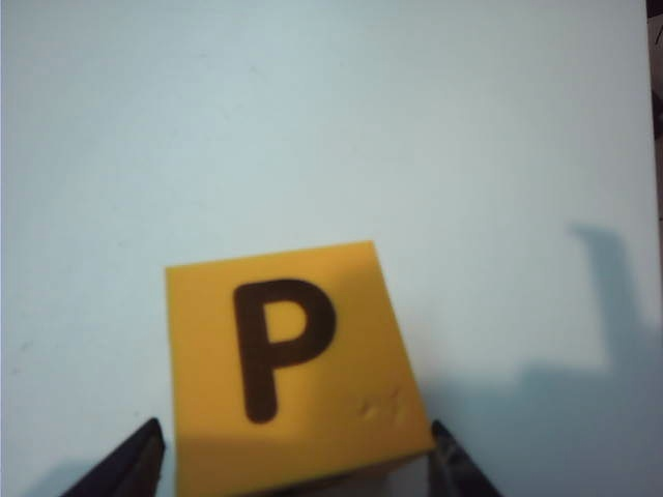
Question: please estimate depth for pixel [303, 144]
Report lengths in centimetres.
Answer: I'd estimate 19.6 cm.

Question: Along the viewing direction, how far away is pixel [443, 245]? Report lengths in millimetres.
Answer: It's 178 mm away.

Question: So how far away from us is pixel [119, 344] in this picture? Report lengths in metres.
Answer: 0.146 m from the camera.

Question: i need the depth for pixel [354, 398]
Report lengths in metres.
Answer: Approximately 0.096 m.

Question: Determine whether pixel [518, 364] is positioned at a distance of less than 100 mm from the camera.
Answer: nope

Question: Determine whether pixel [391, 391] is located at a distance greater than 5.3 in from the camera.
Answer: nope

